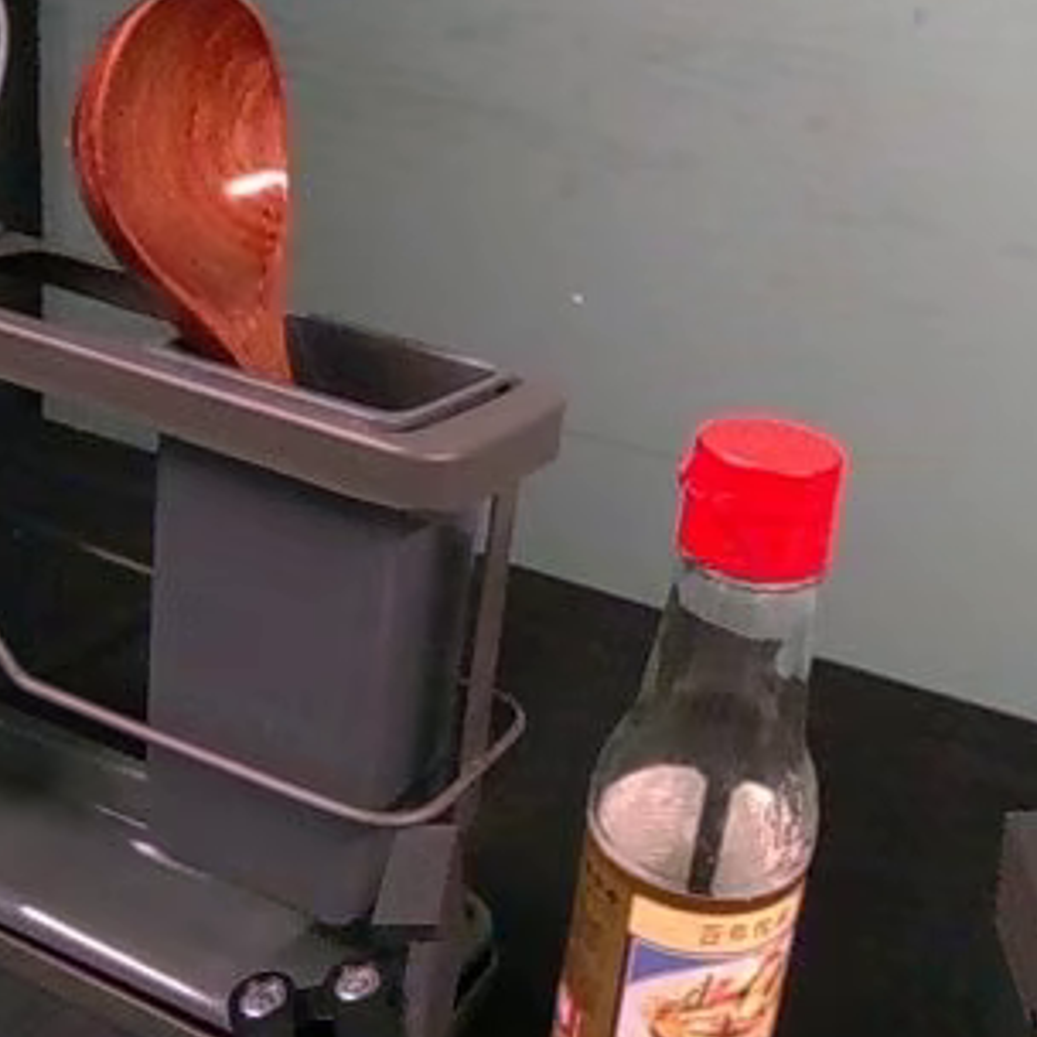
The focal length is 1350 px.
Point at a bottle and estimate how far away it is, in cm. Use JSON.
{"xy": [697, 851], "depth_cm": 25.0}
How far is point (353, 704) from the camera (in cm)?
27.7
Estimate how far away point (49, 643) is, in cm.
47.6
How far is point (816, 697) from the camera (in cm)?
51.1
